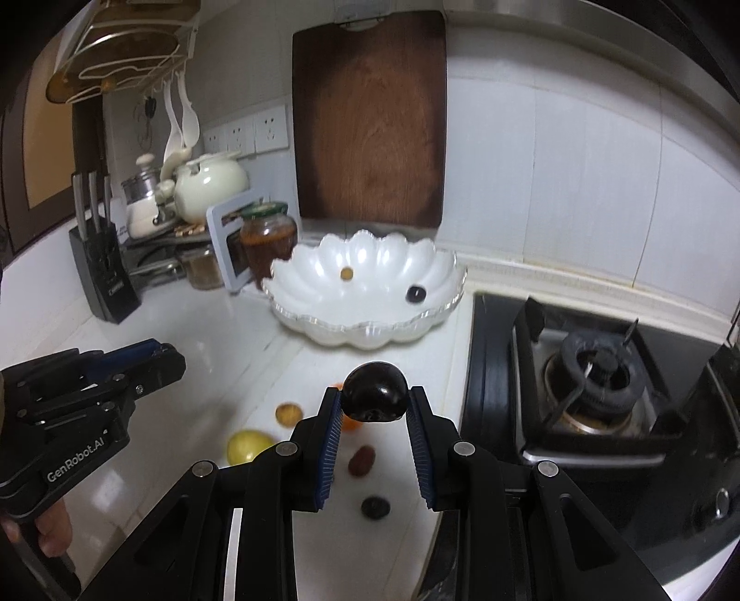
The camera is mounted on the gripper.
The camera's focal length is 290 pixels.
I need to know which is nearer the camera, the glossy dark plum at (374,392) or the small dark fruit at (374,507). glossy dark plum
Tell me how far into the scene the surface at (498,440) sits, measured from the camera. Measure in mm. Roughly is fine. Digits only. 235
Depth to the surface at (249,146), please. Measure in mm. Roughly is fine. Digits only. 484
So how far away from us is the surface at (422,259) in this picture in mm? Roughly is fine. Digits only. 476
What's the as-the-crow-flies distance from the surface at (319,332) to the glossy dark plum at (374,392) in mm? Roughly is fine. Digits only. 204
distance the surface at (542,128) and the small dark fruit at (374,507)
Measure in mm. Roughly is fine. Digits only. 536
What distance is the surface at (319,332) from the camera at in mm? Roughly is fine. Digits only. 307
